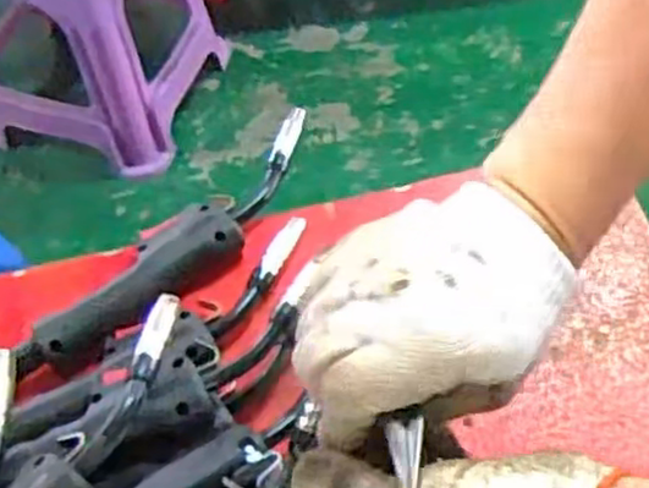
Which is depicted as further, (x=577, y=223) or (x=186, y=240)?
(x=186, y=240)

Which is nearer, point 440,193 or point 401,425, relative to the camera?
point 401,425

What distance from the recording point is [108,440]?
0.489m

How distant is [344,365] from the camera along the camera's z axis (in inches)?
14.24

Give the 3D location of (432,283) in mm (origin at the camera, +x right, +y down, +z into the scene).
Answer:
(45, 16, 367)

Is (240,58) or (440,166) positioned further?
(240,58)

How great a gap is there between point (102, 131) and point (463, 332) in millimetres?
1331

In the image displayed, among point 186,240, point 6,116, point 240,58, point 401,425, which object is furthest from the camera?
point 240,58

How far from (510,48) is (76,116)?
2.759 ft

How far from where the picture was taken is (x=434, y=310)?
36.3cm

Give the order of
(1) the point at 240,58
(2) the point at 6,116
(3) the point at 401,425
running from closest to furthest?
(3) the point at 401,425 < (2) the point at 6,116 < (1) the point at 240,58

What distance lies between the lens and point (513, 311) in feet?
1.226

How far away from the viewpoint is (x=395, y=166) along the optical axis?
5.326 ft

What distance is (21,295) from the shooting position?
63.1cm

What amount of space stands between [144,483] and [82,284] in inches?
7.38

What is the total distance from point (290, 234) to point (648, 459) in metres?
0.288

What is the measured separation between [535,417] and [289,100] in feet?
4.026

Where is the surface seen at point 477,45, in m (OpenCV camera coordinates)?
(0.310, -0.402, 1.759)

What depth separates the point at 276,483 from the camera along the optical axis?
1.601 feet

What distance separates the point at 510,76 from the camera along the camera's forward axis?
170.4cm

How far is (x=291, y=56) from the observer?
5.794ft

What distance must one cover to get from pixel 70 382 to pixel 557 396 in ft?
1.040

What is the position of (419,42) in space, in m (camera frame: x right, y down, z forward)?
(0.193, -0.408, 1.759)
